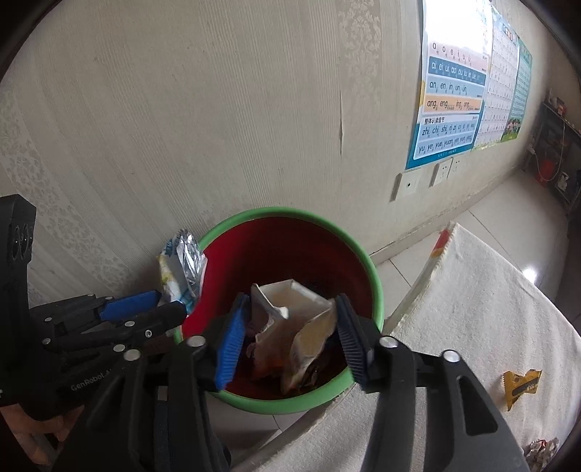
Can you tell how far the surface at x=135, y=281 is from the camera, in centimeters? That's 36.1cm.
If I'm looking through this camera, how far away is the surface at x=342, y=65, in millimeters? Its depth is about 237mm.
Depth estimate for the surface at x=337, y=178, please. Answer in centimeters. That's 40.3cm.
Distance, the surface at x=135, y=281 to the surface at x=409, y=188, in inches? ~27.1in
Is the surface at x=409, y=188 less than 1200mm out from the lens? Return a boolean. true
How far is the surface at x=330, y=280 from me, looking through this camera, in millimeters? Around 330mm.
